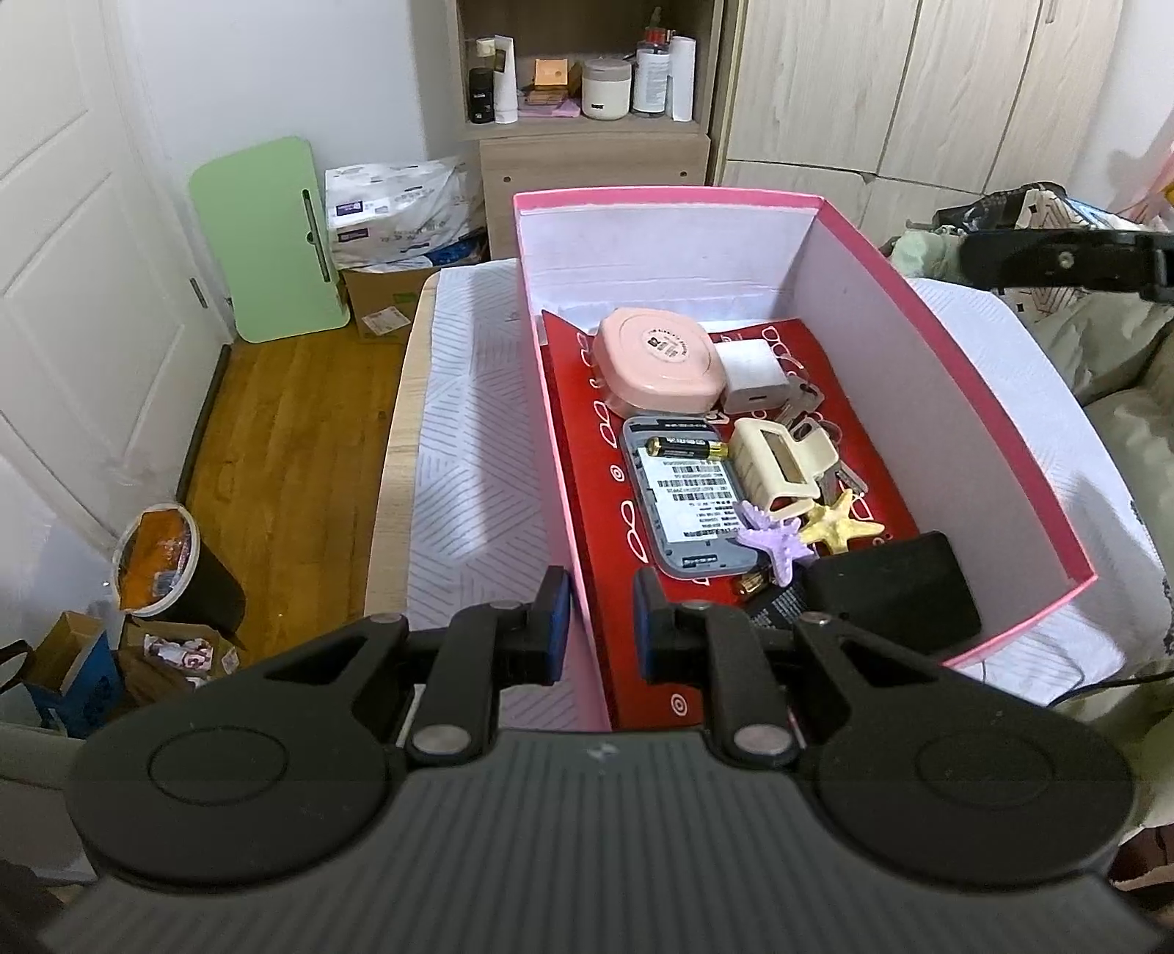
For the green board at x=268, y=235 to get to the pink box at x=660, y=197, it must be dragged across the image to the right.
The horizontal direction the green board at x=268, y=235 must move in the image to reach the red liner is right.
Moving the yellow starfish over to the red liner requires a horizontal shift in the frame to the left.
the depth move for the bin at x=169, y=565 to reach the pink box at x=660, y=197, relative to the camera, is closer
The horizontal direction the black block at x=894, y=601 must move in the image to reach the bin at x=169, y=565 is left.
